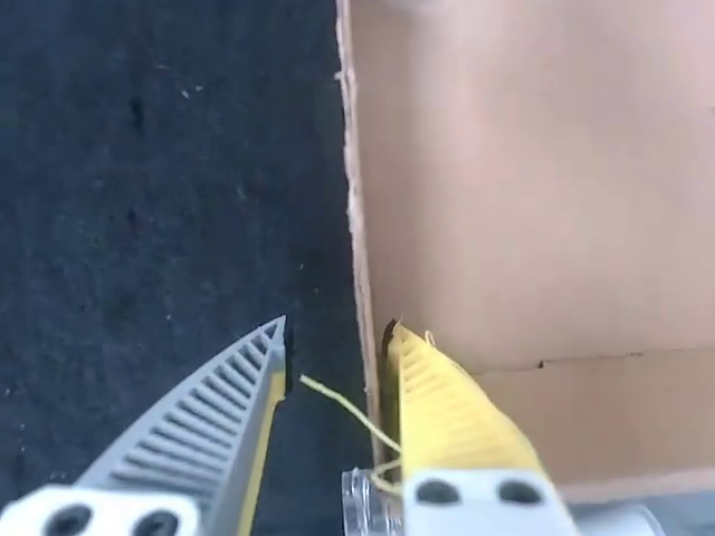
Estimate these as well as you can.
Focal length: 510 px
<question>Guess how far the surface at <400, 290> is from the lens. I need it in inches. Reply in plain English.</question>
<answer>Looking through the camera, the surface at <400, 290> is about 6.3 inches away.</answer>
<question>Could you estimate how far the surface at <222, 123> is from the camera in inches? Reply in plain English.</question>
<answer>By my estimate, the surface at <222, 123> is 5.3 inches from the camera.</answer>
<question>For this image, is the surface at <164, 172> less than 4 inches away from the camera? Write 1 for yes and 0 for no.</question>
<answer>0</answer>
<question>For my depth test, please say which of the surface at <36, 136> and the surface at <235, 413> is the farther object. Reply in plain English.</question>
<answer>Given the surface at <36, 136> and the surface at <235, 413>, the farther one from the lens is the surface at <36, 136>.</answer>
<question>In this picture, how far from the camera is the surface at <277, 223> in inches? Reply in plain English.</question>
<answer>From the viewpoint of this photo, the surface at <277, 223> is 5.5 inches away.</answer>
<question>How far is the surface at <287, 478> from where the picture was taken in inches? Reply in plain English.</question>
<answer>In camera coordinates, the surface at <287, 478> has a depth of 6.1 inches.</answer>
<question>The surface at <222, 123> and the surface at <164, 172>: distance in inches? Reply in plain English.</question>
<answer>From the surface at <222, 123> to the surface at <164, 172> it is 0.8 inches.</answer>
